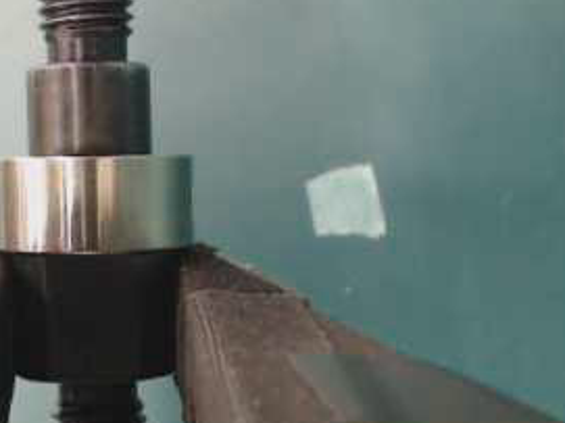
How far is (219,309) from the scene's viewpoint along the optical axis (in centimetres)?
12.5

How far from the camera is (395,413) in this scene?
0.10 meters

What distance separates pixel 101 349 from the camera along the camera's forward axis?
0.14 m

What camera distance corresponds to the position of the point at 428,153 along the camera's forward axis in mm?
238

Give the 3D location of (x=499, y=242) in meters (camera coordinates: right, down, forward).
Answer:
(0.036, 0.005, 0.230)

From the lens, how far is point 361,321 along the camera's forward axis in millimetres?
226

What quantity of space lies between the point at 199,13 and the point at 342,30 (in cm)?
2.7

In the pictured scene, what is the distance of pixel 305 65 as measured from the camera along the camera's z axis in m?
0.25

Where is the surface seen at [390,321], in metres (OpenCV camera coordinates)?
(0.018, 0.018, 0.226)

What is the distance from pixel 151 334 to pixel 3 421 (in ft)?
0.06

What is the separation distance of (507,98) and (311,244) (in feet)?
0.14

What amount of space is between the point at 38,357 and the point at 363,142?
11.2 cm

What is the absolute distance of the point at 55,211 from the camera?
0.14m

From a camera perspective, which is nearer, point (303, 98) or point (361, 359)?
point (361, 359)

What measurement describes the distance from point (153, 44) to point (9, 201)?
0.11 metres

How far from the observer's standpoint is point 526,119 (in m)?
0.24

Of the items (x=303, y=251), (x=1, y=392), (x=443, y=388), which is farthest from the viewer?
(x=303, y=251)

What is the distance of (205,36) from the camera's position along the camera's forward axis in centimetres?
24.9

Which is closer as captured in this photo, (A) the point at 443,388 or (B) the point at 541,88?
(A) the point at 443,388

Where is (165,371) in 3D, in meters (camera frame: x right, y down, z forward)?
(-0.012, 0.017, 0.141)

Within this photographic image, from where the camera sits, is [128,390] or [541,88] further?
[541,88]

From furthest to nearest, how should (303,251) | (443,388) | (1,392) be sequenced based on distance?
1. (303,251)
2. (1,392)
3. (443,388)

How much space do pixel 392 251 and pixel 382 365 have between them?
0.399 ft
